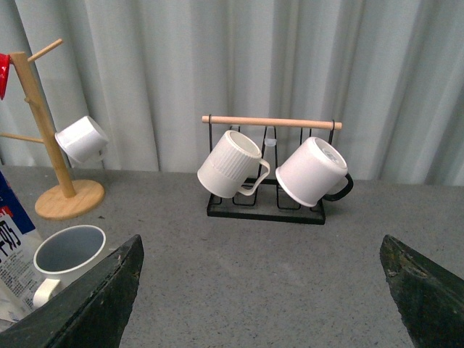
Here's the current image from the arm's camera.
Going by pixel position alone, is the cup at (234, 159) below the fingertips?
No.
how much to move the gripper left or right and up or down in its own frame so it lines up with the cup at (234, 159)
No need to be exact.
Left 0.01 metres / down 0.14 metres.
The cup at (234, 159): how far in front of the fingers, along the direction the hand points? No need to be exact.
0.35 metres.
